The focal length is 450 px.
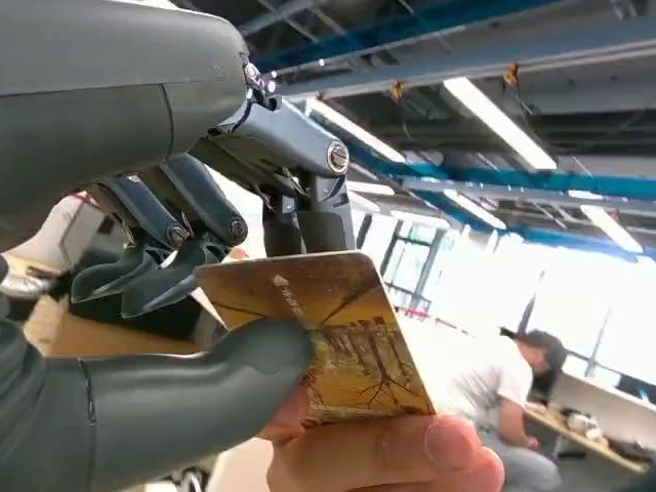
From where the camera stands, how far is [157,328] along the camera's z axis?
0.773 m

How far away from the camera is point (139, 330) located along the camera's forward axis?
764mm

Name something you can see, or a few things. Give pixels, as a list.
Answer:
- gold card (324, 337)

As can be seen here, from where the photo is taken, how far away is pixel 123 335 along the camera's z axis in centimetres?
75.0

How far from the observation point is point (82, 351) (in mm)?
717

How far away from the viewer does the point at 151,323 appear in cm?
76.8
